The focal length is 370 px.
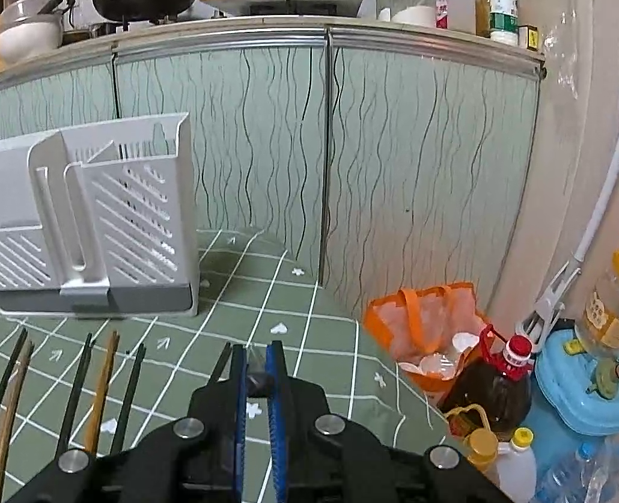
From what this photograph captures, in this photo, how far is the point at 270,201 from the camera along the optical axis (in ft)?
2.522

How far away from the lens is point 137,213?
28.2 centimetres

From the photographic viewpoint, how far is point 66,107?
674 mm

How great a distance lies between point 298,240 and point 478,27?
2.077 feet

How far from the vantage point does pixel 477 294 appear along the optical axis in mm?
833

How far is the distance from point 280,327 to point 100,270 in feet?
0.596

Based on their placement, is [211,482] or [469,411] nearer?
[211,482]

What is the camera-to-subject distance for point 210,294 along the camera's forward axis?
0.382 m

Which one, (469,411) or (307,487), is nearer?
(307,487)

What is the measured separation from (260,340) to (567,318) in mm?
683

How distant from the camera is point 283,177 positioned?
742 millimetres

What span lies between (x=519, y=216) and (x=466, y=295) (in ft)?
0.725

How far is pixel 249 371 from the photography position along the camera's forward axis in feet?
0.380

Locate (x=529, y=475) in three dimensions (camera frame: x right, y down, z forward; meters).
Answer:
(0.379, 0.351, 0.443)

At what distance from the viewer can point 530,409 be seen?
0.560 m

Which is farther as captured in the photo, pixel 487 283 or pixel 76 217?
pixel 487 283

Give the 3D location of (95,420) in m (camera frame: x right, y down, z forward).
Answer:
(-0.156, 0.127, 0.219)
